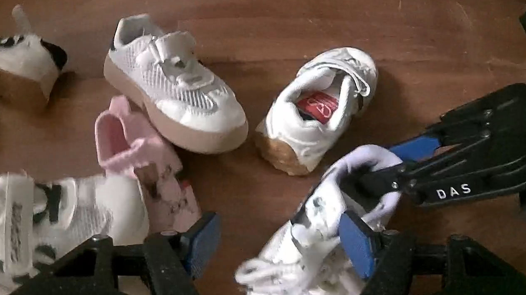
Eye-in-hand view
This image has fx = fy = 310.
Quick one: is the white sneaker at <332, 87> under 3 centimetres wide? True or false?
False.
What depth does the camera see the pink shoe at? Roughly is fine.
21 centimetres.
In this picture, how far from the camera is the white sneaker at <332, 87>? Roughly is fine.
25 centimetres.
